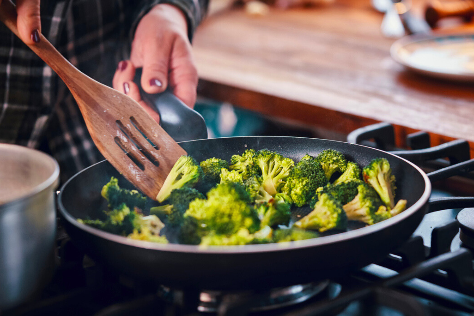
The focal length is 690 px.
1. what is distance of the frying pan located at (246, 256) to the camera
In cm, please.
approx. 48.5 cm
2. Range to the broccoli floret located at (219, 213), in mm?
approx. 557 mm
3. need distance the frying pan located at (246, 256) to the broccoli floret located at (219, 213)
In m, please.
approx. 0.079 m
